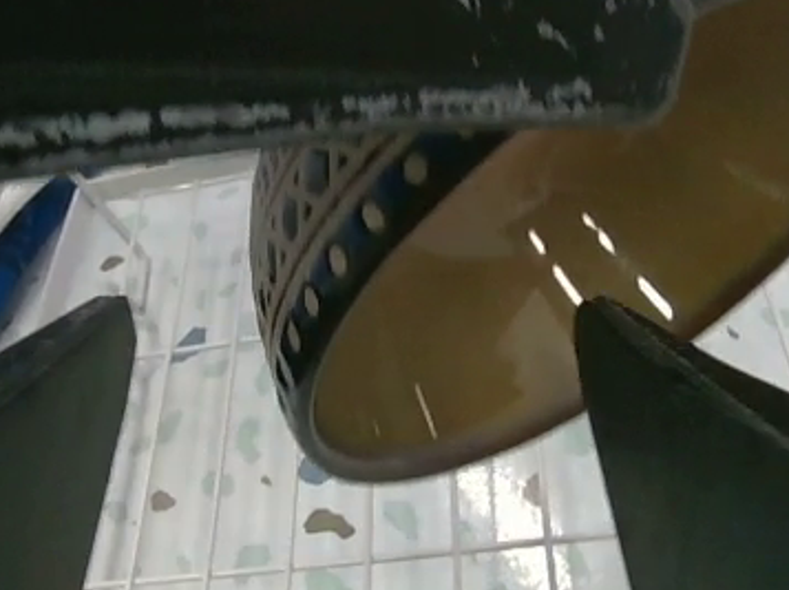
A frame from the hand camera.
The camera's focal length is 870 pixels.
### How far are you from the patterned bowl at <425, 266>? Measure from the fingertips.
0.028 m

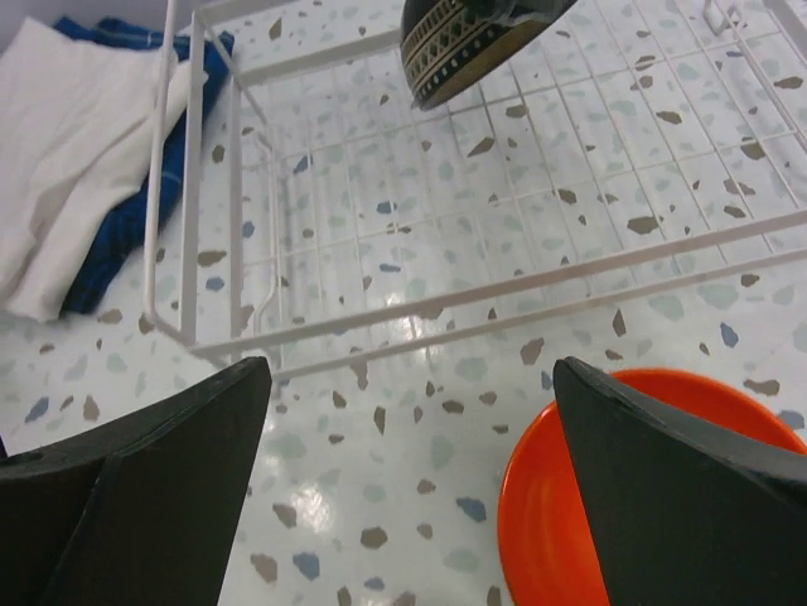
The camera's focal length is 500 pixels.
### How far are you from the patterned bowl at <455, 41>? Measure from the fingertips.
0.180 m

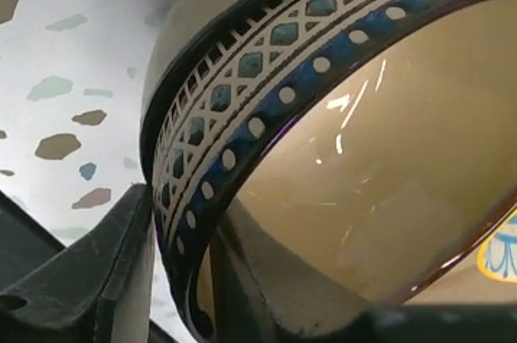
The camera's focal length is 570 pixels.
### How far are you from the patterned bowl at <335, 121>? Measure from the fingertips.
0.054 m

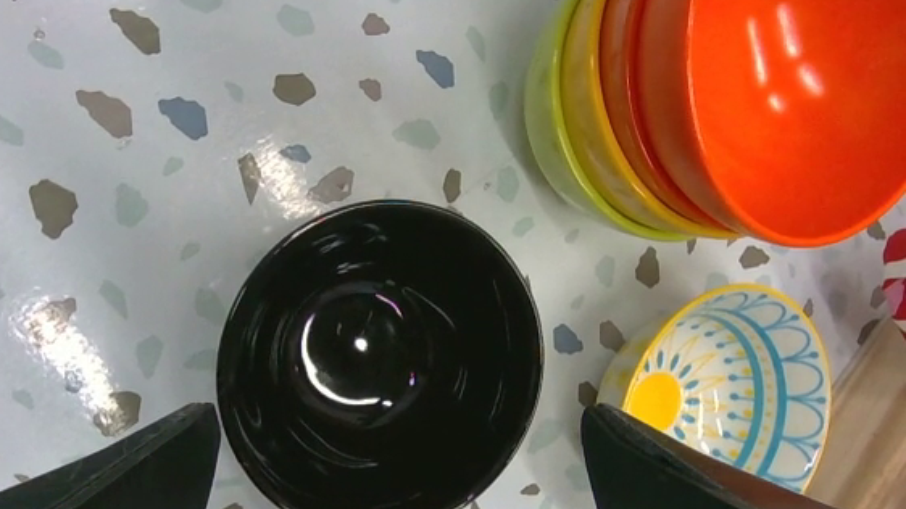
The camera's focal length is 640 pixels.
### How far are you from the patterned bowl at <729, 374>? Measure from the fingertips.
0.233 m

